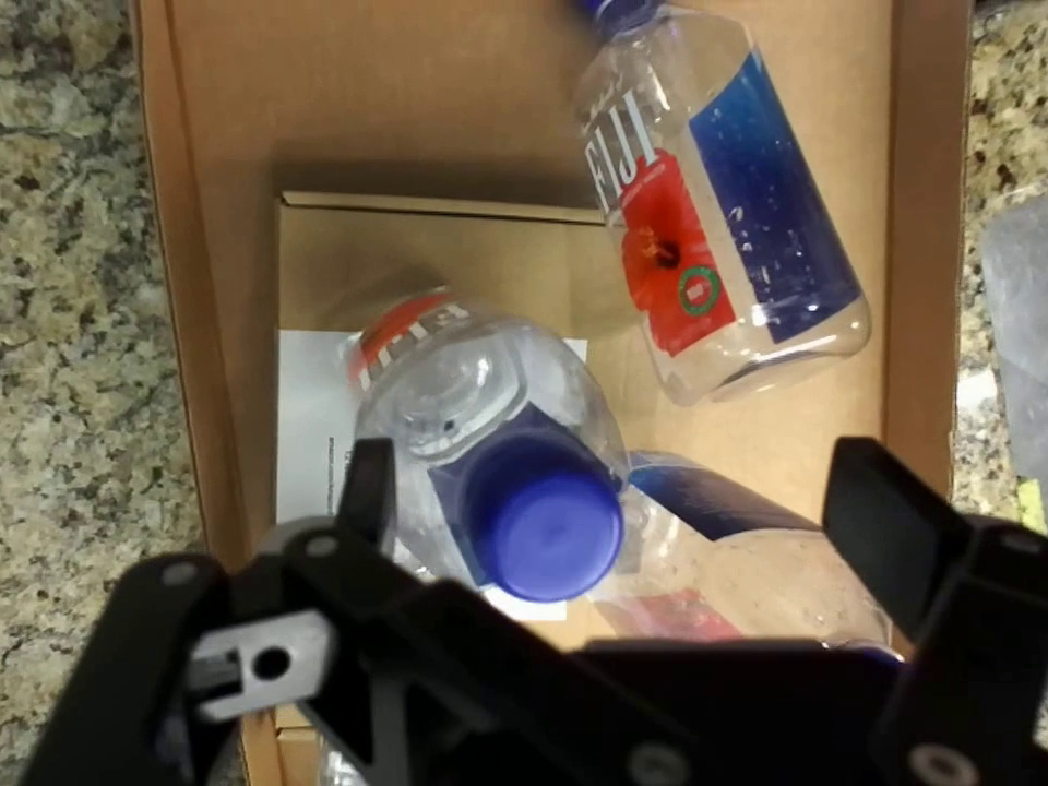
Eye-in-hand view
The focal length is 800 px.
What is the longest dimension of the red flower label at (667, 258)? The length of the red flower label at (667, 258) is about 6.2 cm.
